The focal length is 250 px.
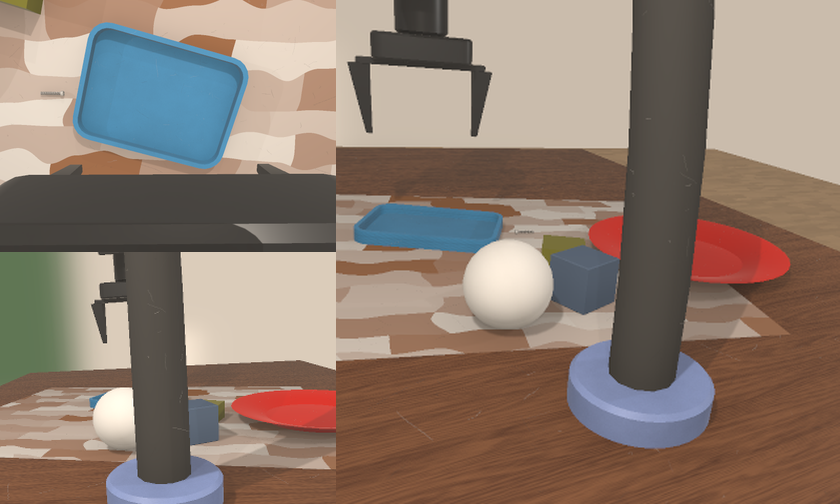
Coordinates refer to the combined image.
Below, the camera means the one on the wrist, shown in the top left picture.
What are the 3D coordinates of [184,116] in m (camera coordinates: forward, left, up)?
(0.236, -0.015, 0.009)

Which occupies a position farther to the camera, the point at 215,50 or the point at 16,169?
the point at 16,169

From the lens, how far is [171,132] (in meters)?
0.240

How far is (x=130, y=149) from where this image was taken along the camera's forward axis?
23.3 cm

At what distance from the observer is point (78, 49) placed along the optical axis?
8.90 inches

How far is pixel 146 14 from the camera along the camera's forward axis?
8.62 inches

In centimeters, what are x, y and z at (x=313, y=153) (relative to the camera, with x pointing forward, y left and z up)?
(24.7, -14.4, -2.7)

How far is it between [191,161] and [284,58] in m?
0.127

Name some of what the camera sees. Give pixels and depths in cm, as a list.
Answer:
- tray (157,96): 23.2 cm
- bolt (60,93): 23.0 cm

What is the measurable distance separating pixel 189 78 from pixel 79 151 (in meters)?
0.129

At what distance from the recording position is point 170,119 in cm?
23.7

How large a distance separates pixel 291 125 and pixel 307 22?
94 mm

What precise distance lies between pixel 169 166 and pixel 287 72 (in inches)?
5.61

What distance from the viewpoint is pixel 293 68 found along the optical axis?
22.9cm

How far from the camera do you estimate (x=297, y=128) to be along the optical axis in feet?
0.793

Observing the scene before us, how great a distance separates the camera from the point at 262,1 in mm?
216

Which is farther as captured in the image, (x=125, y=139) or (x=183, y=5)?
(x=125, y=139)
